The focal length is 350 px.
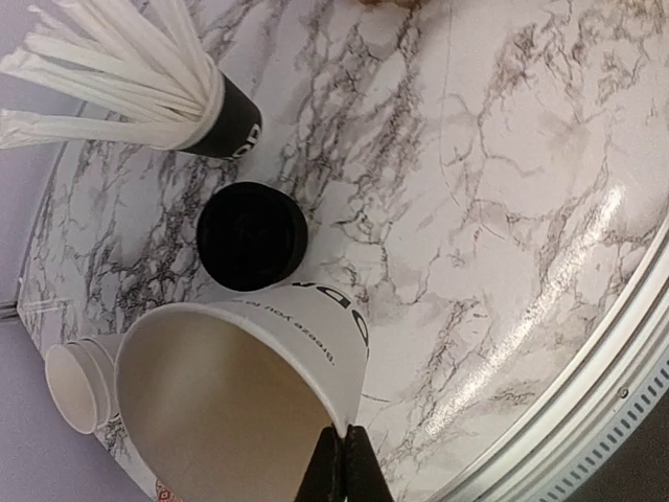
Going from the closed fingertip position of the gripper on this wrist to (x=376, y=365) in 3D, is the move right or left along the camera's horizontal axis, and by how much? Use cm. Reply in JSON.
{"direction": "right", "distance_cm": 3.2}

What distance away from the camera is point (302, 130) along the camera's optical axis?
32.5 cm

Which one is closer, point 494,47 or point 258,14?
point 494,47

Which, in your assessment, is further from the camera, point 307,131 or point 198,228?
point 307,131

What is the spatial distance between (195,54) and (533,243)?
31.0 cm

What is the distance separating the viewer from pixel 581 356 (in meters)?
0.27

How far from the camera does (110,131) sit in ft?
0.67

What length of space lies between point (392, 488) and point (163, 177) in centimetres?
43.1

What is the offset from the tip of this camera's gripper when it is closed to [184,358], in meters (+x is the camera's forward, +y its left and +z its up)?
(0.026, 0.059, 0.016)

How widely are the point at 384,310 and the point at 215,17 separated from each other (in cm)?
39.9

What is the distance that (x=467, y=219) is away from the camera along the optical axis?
0.949 ft

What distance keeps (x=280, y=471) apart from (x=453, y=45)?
1.160 feet

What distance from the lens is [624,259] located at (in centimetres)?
25.0

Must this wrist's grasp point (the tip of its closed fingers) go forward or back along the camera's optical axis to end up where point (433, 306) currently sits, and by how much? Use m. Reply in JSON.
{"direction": "forward", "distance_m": 0.207}

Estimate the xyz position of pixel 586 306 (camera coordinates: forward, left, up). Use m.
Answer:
(0.262, -0.220, -0.044)

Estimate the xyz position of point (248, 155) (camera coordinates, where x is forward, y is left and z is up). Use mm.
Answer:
(341, 95, 105)

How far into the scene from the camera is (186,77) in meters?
0.23

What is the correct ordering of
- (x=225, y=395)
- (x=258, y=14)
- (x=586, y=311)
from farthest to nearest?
(x=258, y=14) → (x=586, y=311) → (x=225, y=395)

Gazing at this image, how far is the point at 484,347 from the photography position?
289mm

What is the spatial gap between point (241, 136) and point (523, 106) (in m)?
0.26

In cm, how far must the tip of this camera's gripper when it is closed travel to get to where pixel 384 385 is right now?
23.2

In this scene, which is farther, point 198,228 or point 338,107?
point 338,107

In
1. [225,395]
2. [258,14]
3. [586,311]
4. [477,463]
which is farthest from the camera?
[258,14]

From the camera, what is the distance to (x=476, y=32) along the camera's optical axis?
0.28 m

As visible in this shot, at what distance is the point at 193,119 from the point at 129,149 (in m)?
0.18

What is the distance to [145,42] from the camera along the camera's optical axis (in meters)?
0.19

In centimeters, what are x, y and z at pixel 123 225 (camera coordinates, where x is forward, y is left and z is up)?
(39.3, 27.8, 4.2)
